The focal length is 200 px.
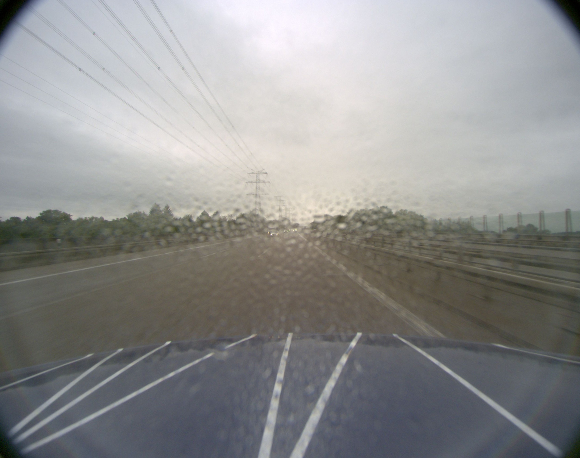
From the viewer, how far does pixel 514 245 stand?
22.0 m

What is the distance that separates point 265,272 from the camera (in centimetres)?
802

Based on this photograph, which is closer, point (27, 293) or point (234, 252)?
point (27, 293)

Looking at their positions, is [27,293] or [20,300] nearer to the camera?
[20,300]

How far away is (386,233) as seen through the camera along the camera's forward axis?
52793mm

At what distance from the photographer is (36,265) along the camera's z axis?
36.5ft

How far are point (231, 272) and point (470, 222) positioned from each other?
3475 centimetres

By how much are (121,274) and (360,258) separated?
1077cm

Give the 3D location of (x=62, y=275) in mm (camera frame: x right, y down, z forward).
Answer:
(-9802, 1890, 8730)

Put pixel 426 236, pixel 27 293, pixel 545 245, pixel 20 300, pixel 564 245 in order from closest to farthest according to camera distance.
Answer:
pixel 20 300 → pixel 27 293 → pixel 564 245 → pixel 545 245 → pixel 426 236

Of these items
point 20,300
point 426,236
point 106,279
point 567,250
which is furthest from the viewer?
point 426,236

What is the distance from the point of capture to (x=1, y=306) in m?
5.05

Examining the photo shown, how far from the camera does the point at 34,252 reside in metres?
12.1

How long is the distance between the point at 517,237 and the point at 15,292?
37.7 m

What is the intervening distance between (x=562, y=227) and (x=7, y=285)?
1484 inches

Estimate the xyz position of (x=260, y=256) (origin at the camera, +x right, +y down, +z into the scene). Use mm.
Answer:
(-1939, 1623, 12998)

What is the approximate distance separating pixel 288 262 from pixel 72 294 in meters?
7.67

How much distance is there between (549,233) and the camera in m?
20.0

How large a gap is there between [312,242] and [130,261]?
17182 mm

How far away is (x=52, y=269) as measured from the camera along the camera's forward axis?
1021 centimetres

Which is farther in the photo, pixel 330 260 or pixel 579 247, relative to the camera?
pixel 579 247

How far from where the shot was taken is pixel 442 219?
114 feet

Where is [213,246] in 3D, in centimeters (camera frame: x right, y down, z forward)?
(-869, 167, 2282)
